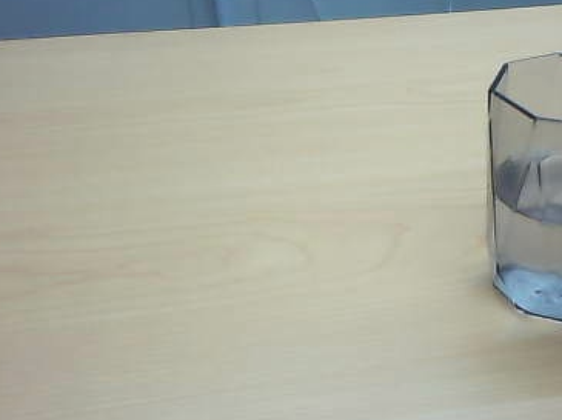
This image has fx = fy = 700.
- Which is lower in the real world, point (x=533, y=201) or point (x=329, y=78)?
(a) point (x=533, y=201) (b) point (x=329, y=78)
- b
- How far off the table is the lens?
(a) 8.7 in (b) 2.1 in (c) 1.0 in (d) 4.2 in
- a
